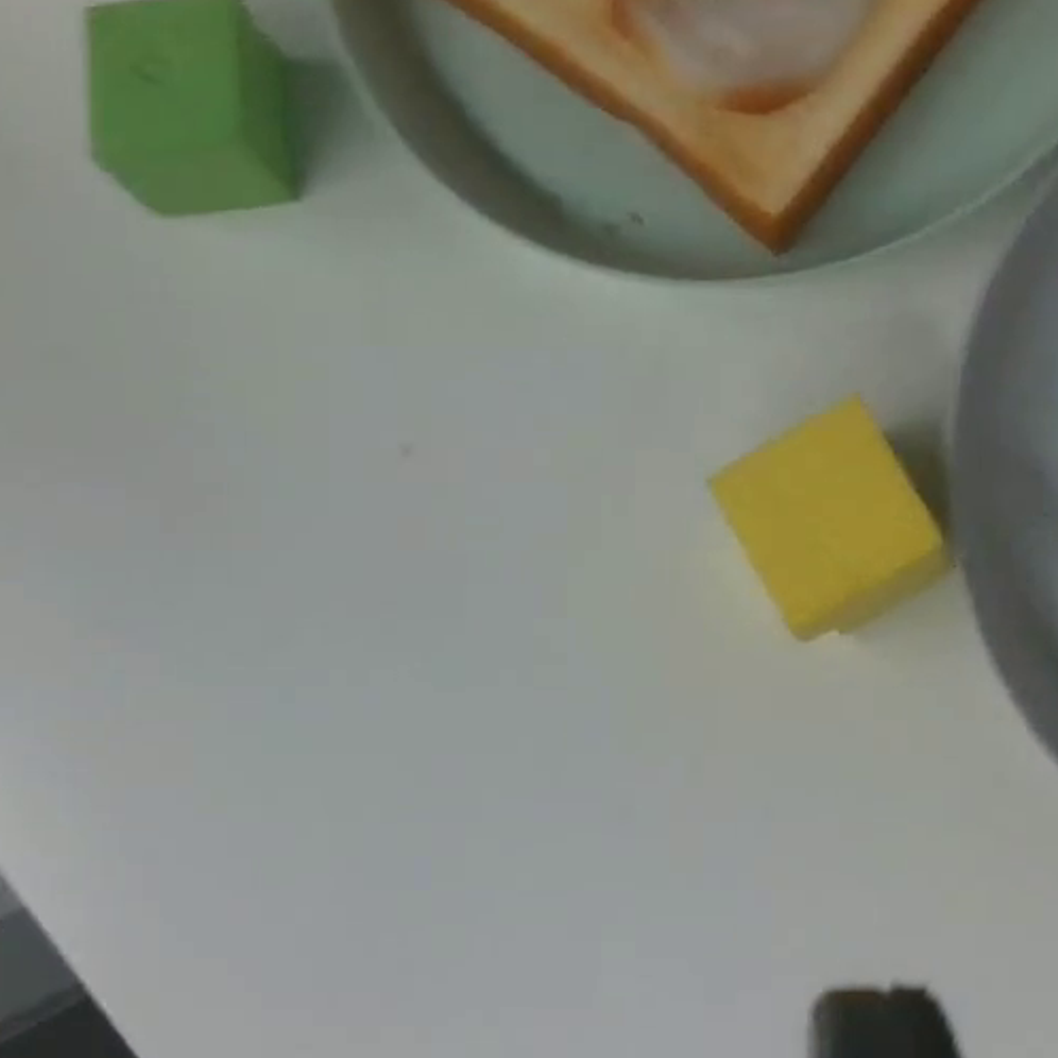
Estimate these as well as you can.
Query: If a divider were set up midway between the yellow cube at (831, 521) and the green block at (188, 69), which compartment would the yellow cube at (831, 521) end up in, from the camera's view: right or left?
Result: right
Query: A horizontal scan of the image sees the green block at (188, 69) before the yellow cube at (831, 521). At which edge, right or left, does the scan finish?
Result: right
